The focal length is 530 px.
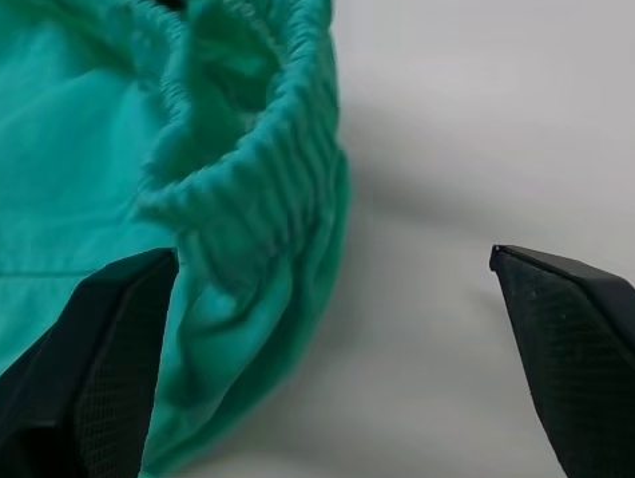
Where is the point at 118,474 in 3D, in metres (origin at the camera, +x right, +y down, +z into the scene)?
(-0.026, 0.031, 0.069)

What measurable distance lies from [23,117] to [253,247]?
98 mm

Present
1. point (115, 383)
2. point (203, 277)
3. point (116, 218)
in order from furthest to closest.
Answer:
point (116, 218), point (203, 277), point (115, 383)

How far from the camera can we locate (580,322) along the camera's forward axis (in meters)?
0.076

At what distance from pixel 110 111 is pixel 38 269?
1.93 inches

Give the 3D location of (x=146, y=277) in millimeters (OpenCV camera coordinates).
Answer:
(-26, 6, 79)

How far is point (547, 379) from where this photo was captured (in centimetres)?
8.7

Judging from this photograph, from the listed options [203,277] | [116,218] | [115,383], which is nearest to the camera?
[115,383]

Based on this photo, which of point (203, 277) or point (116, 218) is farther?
point (116, 218)

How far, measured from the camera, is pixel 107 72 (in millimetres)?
149

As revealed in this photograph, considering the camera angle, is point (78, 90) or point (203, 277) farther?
point (78, 90)

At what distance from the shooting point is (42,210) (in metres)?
0.138

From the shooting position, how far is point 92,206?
0.458ft

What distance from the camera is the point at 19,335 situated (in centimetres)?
12.5

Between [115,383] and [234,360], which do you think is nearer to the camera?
[115,383]

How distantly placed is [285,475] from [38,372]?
0.208 ft

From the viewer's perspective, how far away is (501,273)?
0.101 metres

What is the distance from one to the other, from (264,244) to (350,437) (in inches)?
1.75

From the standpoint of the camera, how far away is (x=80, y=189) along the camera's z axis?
0.141 meters

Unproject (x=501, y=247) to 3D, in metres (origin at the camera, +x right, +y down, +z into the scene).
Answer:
(0.035, 0.001, 0.103)

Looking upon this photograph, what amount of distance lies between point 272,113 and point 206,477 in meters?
0.079

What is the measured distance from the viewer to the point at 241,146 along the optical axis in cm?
7.7

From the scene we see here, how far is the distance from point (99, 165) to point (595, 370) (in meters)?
0.127
